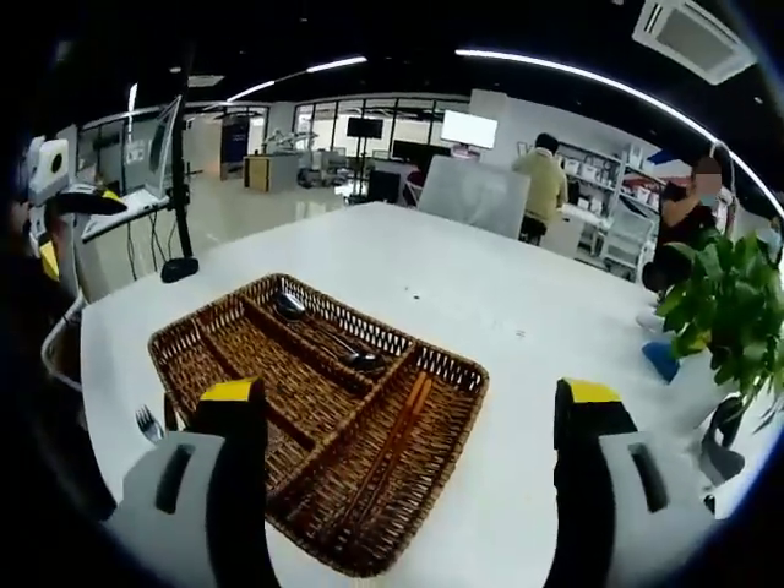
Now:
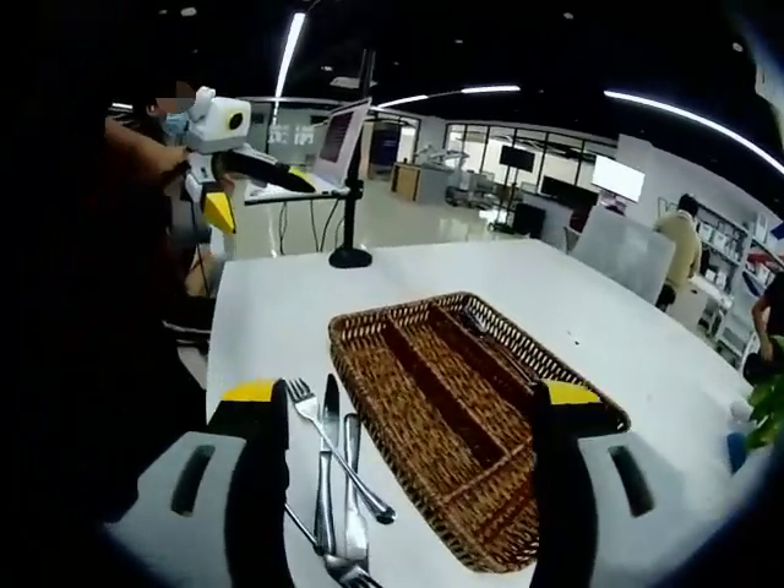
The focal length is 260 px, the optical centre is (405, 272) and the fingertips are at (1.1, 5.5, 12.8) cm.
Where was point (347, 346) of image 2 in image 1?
[174, 360]
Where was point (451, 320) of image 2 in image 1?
[256, 308]
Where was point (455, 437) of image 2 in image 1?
[279, 433]
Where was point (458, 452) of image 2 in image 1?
[286, 448]
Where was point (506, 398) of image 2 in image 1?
[329, 378]
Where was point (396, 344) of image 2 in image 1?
[210, 347]
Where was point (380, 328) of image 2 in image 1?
[199, 334]
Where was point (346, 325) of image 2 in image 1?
[162, 340]
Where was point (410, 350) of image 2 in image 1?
[217, 351]
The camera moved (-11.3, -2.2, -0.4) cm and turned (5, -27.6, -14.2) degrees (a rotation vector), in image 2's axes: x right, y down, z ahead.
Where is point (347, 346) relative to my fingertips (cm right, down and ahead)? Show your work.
In image 1: (174, 360)
Lens distortion: too large to triangulate
Estimated depth ≈ 34.6 cm
Right of the camera ≈ -8.2 cm
Down from the camera ≈ 10.2 cm
Offset = (right, down, depth) - fingertips = (-8.2, 10.2, 34.6) - (1.1, 5.5, 12.8) = (-9.3, 4.7, 21.8) cm
If I closed now, would that point be between the fingertips? no
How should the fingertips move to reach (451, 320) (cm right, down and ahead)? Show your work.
In image 1: (256, 308)
Lens distortion: too large to triangulate
Estimated depth ≈ 36.7 cm
Right of the camera ≈ 6.6 cm
Down from the camera ≈ 6.9 cm
Offset = (right, down, depth) - fingertips = (6.6, 6.9, 36.7) - (1.1, 5.5, 12.8) = (5.5, 1.4, 23.9) cm
If I closed now, would that point be between the fingertips? no
